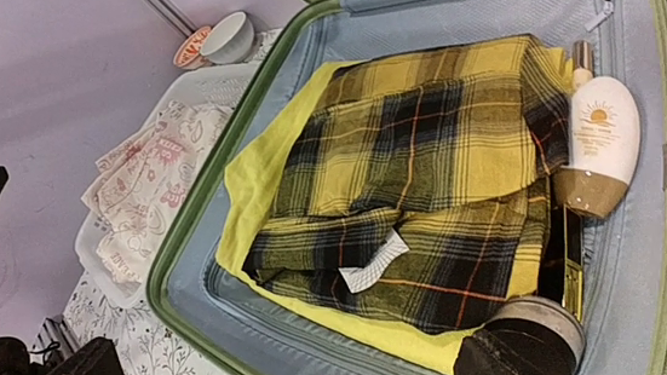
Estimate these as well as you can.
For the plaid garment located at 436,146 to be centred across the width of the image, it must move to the left.
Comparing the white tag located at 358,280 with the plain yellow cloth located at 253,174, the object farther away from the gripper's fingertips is the plain yellow cloth.
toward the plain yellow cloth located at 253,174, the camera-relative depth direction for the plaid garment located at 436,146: farther
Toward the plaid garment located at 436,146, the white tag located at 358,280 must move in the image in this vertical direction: up.
